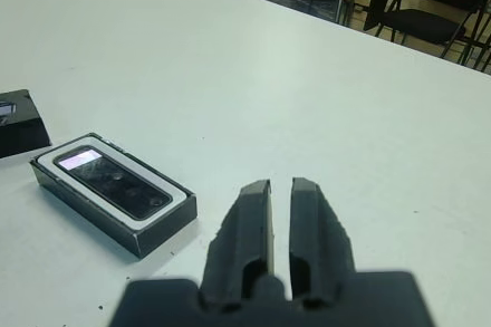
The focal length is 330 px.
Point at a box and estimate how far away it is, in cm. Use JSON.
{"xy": [137, 234], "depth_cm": 19.1}
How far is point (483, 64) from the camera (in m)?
2.218
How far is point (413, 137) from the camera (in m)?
0.358
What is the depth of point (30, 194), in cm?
23.0
